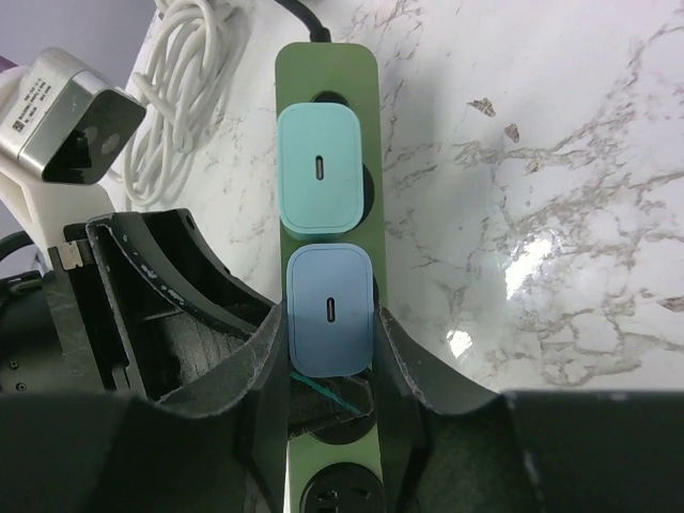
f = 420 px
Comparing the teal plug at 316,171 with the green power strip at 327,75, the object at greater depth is the green power strip.
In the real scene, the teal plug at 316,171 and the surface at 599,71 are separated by 125 mm, point to point.
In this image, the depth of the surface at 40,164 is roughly 145 mm.
